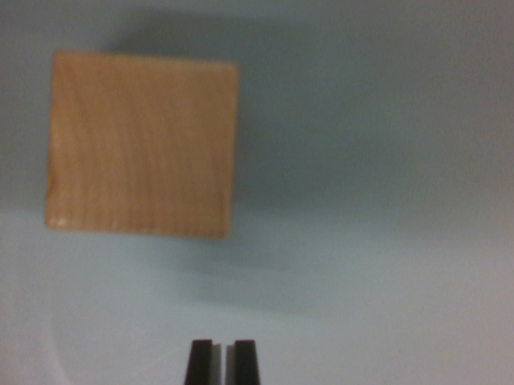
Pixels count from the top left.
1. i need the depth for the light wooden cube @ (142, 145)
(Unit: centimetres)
around 13.7 cm
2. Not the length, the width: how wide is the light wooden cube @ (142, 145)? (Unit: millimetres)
around 43 mm
